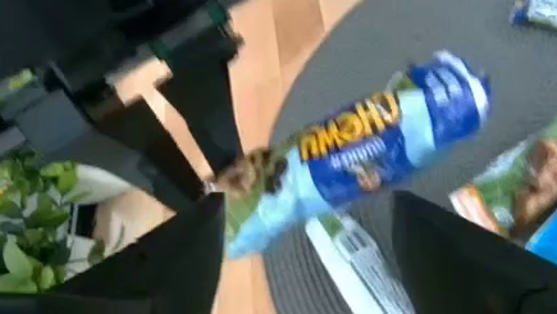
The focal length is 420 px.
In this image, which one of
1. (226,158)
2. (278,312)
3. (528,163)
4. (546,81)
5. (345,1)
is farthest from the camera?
(345,1)

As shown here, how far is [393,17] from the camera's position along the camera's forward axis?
1.061 feet

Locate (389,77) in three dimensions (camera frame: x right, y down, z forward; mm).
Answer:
(83, -59, 307)

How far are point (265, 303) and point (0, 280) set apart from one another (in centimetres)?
17.8

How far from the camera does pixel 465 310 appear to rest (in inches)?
2.90

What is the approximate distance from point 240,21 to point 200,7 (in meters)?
0.292

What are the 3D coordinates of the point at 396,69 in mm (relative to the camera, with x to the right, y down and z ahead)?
(87, -65, 307)

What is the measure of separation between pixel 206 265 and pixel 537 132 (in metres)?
0.236

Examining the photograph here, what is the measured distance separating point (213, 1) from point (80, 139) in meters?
0.068

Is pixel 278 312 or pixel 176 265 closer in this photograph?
pixel 176 265

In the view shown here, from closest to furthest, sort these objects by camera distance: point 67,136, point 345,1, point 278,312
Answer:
point 67,136 → point 278,312 → point 345,1

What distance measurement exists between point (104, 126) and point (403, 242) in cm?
10.9

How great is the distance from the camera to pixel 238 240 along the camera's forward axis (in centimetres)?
14.9

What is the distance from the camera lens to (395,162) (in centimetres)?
12.4

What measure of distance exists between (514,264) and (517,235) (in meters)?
0.185

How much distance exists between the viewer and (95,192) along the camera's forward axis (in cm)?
40.3

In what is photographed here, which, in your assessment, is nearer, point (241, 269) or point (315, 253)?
point (315, 253)

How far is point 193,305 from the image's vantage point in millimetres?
70

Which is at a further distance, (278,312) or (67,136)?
(278,312)

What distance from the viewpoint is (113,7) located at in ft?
0.413

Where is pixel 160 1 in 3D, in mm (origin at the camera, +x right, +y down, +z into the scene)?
(-41, -55, 143)

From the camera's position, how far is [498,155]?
24.9 centimetres

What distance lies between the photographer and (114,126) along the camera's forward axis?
0.502 ft
